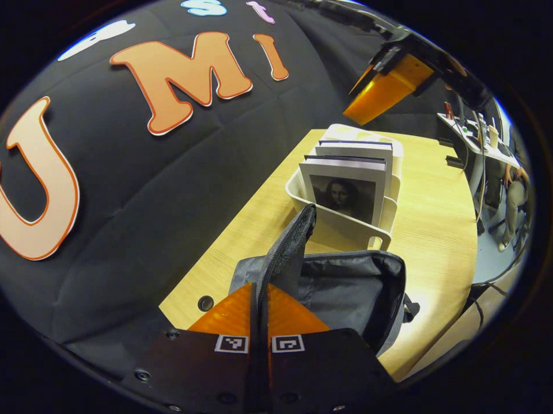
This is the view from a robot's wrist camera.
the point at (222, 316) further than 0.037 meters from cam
Yes.
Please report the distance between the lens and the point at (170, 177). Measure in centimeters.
The point at (170, 177) sits about 37.0 centimeters away.
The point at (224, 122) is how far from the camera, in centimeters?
Approximately 44.0 centimeters.
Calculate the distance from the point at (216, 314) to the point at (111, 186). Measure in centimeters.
roughly 35.7 centimeters
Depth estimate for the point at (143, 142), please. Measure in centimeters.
The camera is 28.0 centimeters from the point at (143, 142).
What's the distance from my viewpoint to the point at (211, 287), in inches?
Depth: 18.2 inches.
